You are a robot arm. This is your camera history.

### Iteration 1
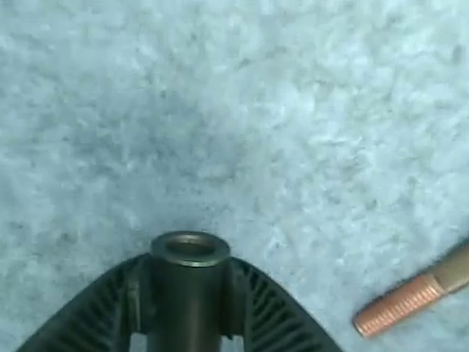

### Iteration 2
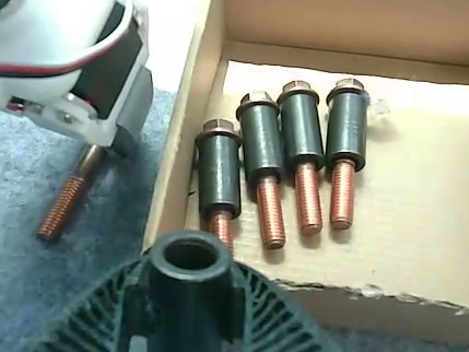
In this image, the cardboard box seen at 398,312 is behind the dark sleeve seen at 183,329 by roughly 5.1 cm.
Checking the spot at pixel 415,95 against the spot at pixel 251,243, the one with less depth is the spot at pixel 251,243.
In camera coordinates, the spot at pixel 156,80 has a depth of 25.6 cm.
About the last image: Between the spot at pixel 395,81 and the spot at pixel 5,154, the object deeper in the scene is the spot at pixel 395,81.
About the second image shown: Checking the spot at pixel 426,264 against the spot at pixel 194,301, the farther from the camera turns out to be the spot at pixel 426,264.
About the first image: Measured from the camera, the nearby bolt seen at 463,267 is 13.8 cm away.
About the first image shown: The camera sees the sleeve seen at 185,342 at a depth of 11.5 cm.
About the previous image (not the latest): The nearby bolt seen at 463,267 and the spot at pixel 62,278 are 11.6 cm apart.
